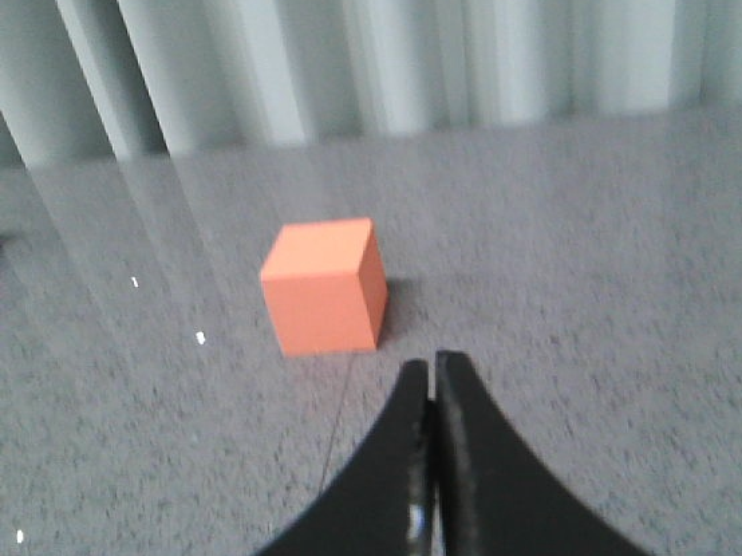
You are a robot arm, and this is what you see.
[request] What is the lateral distance, with direction, from the gripper tips to the orange cube?
a. 6.4 cm to the left
b. 6.4 cm to the right
[reply] a
[request] Along the gripper's forward direction, how far do the fingertips have left to the orange cube?
a. 14.3 cm
b. 25.4 cm
[reply] b
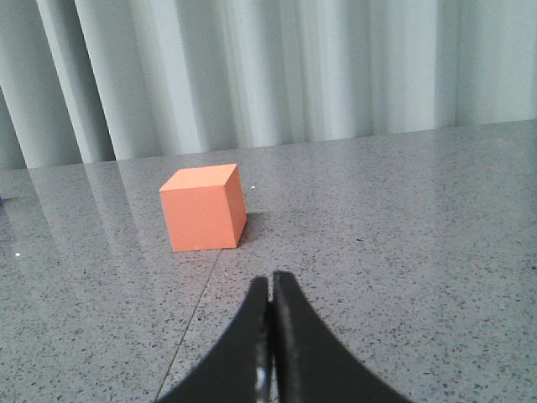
[request] What is the lateral distance, with direction, from the gripper tips to the orange cube?
a. 6.0 cm to the left
b. 6.0 cm to the right
[reply] a
[request] Along the gripper's forward direction, how far do the fingertips have left to the orange cube?
a. 23.7 cm
b. 11.0 cm
[reply] a
